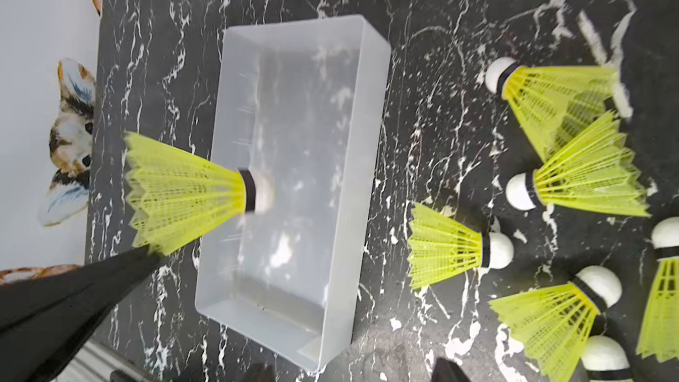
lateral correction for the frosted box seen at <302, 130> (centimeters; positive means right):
-6.0
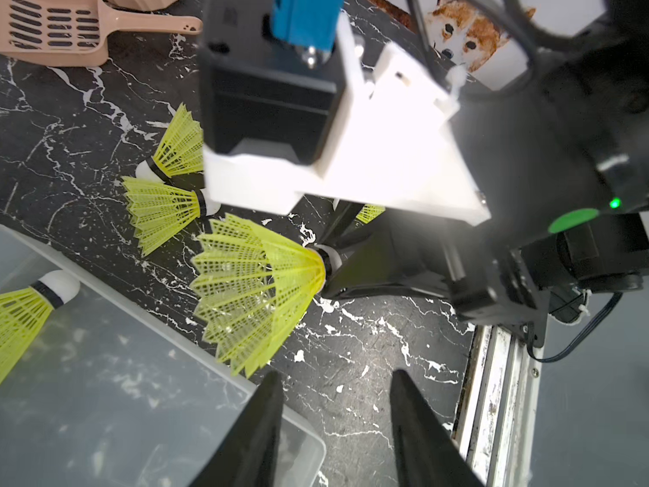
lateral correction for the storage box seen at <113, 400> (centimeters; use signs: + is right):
-18.2
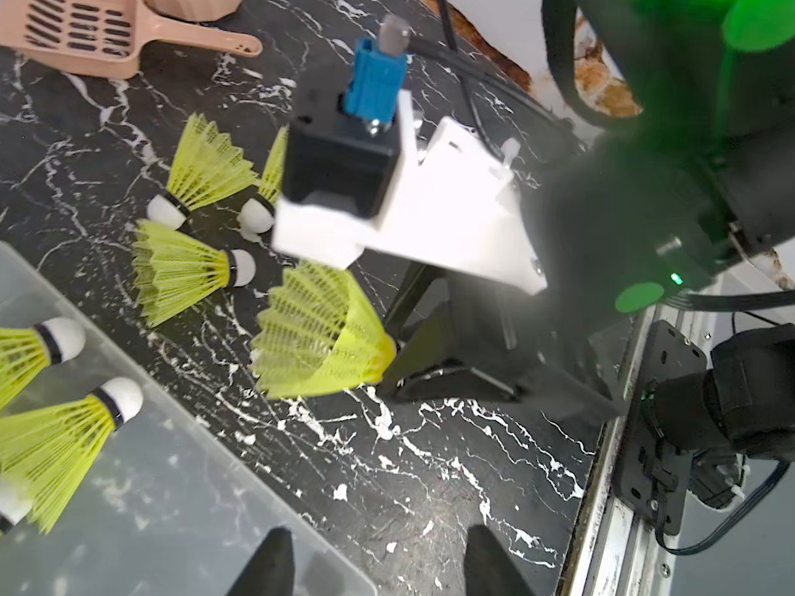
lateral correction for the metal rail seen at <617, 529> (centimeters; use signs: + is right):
+20.4
